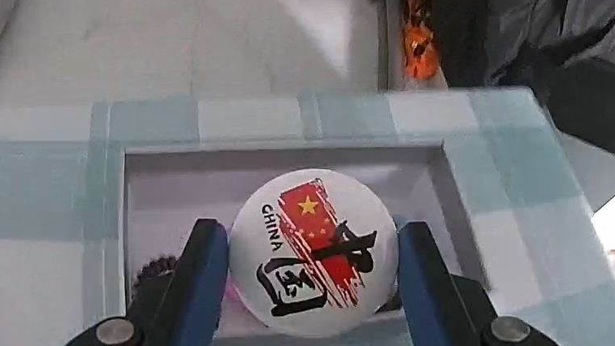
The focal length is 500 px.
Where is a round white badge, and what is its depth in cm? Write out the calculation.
Pixel: (311, 244)
Endpoints: (313, 169), (313, 336)
Size in the image = 336 - 169 = 167 px
Actual size ≈ 4.2 cm
Depth = focal length * actual size / size in the image = 500 * 4.2 / 167 = 12.6 cm
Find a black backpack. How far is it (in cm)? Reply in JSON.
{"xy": [519, 2], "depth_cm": 49.3}
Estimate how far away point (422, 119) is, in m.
0.376
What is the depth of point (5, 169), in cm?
27.6
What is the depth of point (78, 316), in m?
0.236
